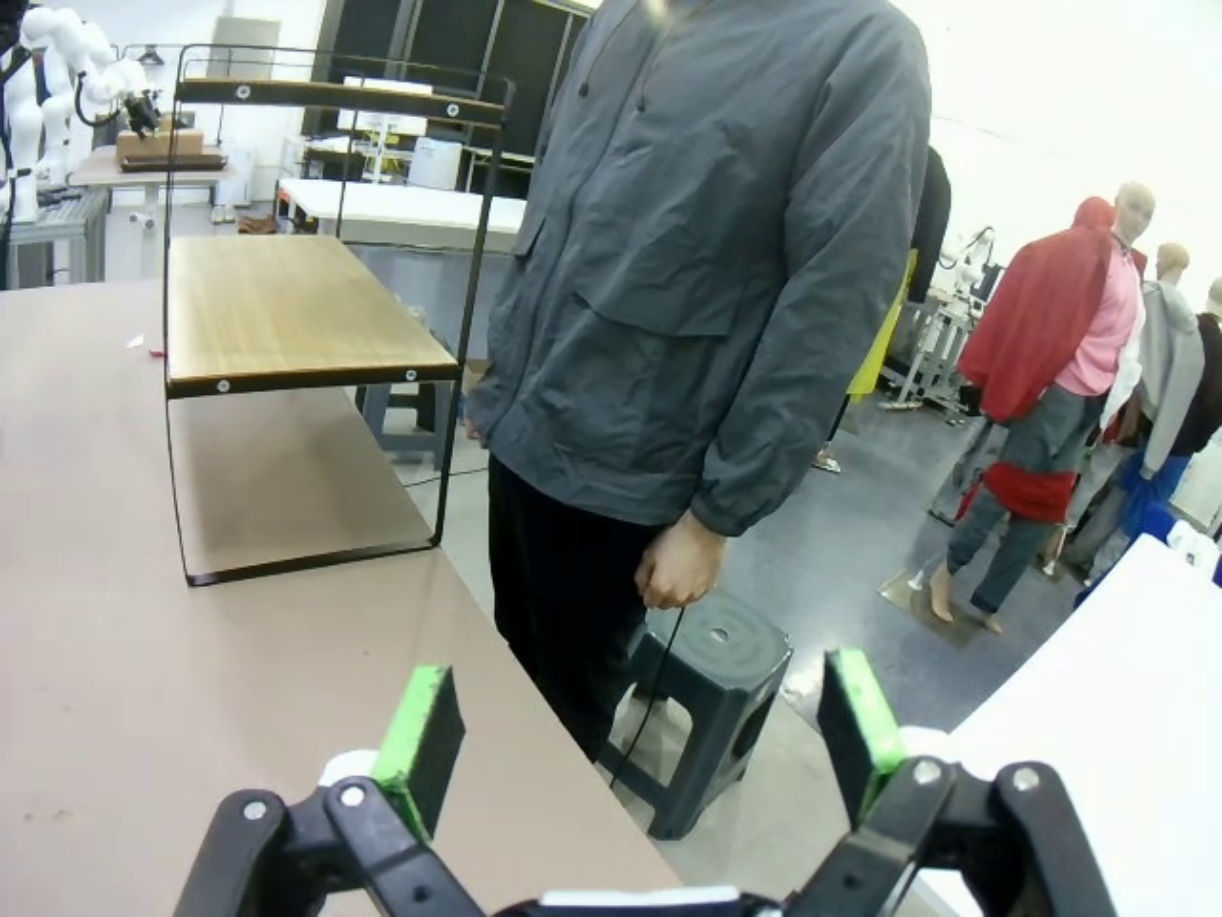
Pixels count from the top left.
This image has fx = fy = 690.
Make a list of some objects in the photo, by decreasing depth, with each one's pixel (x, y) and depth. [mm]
gray jacket: [1171, 350]; 2229 mm
cardboard box: [188, 142]; 1886 mm
mannequin: [1053, 358]; 1839 mm
red jacket: [1043, 306]; 1823 mm
gray plastic stool: [726, 665]; 1192 mm
gray jacket: [713, 239]; 571 mm

